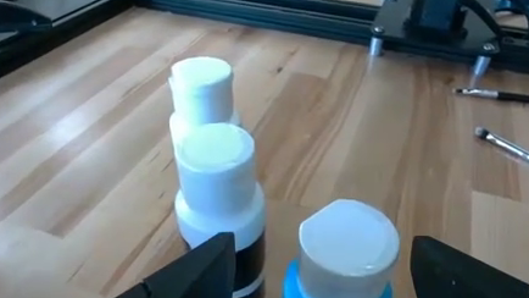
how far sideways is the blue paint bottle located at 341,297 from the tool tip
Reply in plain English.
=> About 0.4 cm right.
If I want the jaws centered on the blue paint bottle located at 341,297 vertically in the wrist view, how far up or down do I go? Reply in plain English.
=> You need 0.7 cm down.
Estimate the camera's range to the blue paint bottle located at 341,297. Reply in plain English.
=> I'd estimate 10.4 cm.
